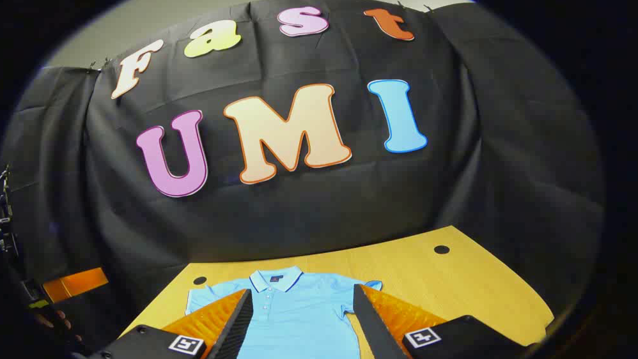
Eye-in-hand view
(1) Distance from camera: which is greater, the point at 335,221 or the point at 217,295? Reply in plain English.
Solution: Looks like the point at 335,221.
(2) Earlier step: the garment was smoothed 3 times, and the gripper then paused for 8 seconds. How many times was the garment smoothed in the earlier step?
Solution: 3 times
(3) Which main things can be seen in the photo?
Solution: A light blue polo shirt, a wooden table, a black curtain, colourful letters and gripper fingers are in view.
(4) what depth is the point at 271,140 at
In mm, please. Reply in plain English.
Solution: Depth: 609 mm.
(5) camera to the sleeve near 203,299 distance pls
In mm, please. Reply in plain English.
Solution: About 436 mm from the camera.
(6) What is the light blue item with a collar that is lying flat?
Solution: It is a short-sleeved polo shirt.
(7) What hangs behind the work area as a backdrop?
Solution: A large black cloth hangs behind the work area.
